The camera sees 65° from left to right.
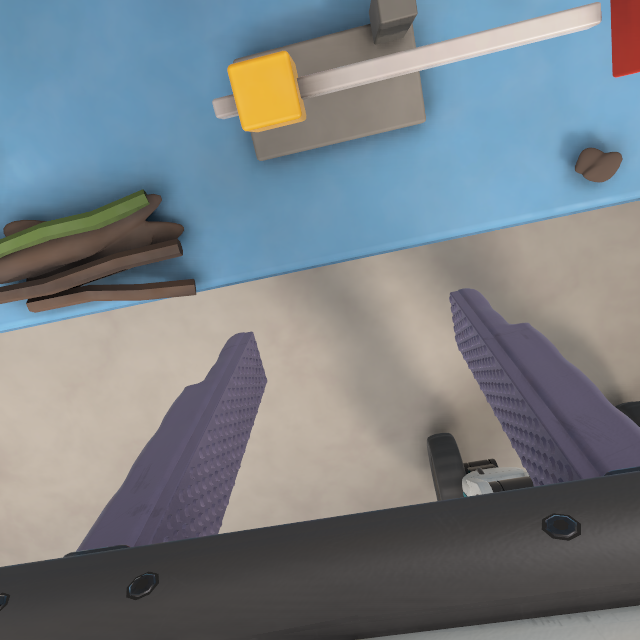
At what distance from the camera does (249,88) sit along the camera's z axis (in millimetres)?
392

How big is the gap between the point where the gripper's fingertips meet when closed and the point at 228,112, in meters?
0.302

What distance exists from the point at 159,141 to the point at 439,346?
0.719 meters

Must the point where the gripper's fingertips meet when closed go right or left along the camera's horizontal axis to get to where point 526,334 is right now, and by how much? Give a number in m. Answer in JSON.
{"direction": "right", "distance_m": 0.046}

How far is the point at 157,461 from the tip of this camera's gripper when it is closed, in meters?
0.103

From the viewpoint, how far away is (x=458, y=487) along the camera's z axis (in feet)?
3.142

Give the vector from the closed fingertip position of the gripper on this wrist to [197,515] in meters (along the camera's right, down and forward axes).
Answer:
(-0.044, 0.040, -0.086)

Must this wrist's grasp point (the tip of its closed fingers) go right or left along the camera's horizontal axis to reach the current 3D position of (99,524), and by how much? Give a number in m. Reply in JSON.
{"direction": "left", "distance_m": 0.061}

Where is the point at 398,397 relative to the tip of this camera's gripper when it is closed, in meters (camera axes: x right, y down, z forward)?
(0.160, 0.164, 0.906)

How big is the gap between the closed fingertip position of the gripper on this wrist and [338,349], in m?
0.876

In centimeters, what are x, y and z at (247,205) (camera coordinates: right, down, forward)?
(-8.2, -13.0, 57.1)

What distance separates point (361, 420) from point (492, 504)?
1.086 m

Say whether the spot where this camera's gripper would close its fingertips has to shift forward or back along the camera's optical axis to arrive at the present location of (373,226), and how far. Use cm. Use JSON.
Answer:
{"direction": "forward", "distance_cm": 36.5}

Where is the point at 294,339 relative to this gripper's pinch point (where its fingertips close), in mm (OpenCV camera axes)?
(-69, 34, 870)

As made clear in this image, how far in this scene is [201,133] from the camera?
547 millimetres

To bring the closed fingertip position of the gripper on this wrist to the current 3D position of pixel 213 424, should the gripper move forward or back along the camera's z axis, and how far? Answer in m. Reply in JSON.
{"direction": "back", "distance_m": 0.064}

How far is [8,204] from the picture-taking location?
1.912 ft

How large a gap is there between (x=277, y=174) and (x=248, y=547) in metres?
0.523

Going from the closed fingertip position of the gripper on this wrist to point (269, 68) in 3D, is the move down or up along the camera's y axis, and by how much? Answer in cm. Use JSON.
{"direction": "up", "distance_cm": 20.1}

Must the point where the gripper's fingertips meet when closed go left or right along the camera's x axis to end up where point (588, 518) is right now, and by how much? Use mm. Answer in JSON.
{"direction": "right", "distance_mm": 21}
